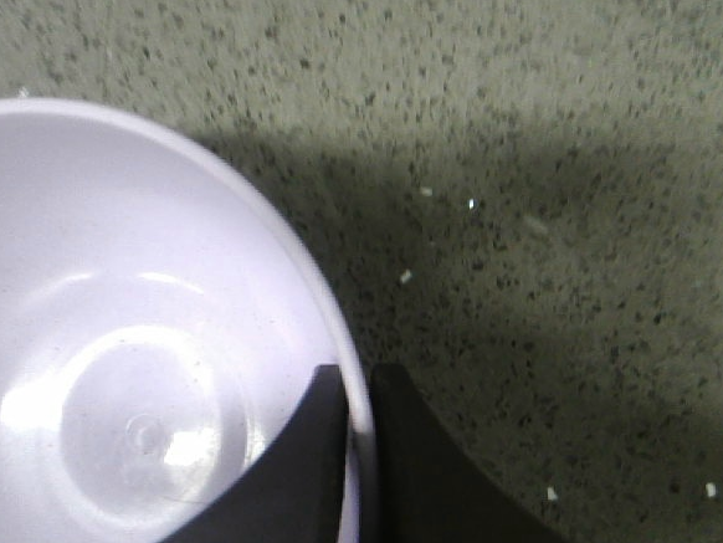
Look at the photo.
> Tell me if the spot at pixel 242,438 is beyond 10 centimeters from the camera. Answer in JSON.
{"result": true}
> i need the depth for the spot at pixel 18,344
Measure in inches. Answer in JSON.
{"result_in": 6.1}
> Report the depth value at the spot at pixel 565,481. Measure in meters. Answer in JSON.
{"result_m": 0.155}
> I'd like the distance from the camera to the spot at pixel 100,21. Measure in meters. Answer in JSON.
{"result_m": 0.181}
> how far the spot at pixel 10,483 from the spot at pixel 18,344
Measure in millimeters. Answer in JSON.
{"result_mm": 34}
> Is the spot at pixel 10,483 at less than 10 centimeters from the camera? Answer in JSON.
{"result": false}
